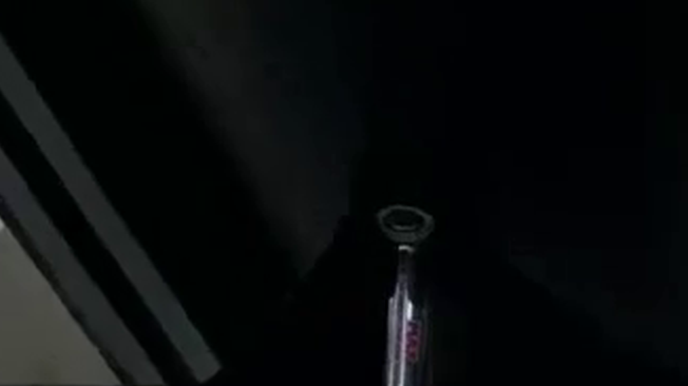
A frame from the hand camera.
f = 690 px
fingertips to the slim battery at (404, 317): 1.4 cm
